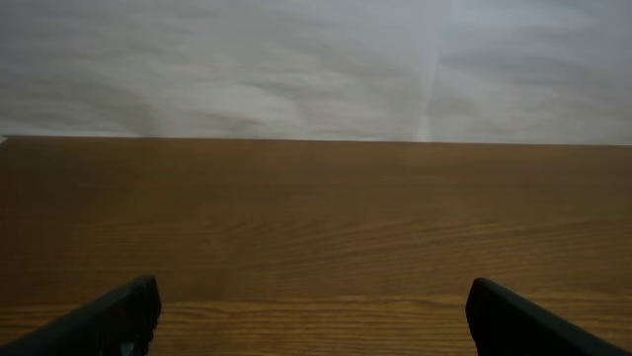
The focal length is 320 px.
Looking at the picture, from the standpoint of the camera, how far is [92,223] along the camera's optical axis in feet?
1.299

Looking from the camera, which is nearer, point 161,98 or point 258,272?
point 258,272

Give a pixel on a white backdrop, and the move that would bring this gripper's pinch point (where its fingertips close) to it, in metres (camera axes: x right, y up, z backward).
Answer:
(316, 63), offset (0.013, 0.244, -0.484)

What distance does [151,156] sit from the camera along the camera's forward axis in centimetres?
56.3

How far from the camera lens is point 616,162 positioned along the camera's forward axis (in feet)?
1.994

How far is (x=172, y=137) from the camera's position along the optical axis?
2.088ft

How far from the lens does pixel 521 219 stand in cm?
43.6

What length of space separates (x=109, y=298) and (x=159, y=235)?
0.330m

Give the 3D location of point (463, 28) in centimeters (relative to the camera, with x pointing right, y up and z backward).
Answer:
(27.4, 26.6, -56.2)

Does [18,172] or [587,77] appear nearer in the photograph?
[18,172]

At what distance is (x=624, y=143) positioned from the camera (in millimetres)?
686

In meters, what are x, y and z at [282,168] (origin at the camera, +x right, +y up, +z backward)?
(-0.044, 0.017, -0.540)

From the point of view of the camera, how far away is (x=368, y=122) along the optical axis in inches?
25.17

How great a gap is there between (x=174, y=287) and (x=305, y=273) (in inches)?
5.19

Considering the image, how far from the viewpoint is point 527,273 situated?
1.133 feet

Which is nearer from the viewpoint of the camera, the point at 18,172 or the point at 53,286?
the point at 53,286

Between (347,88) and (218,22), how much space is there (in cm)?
25.3

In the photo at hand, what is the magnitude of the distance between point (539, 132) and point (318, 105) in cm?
46.9
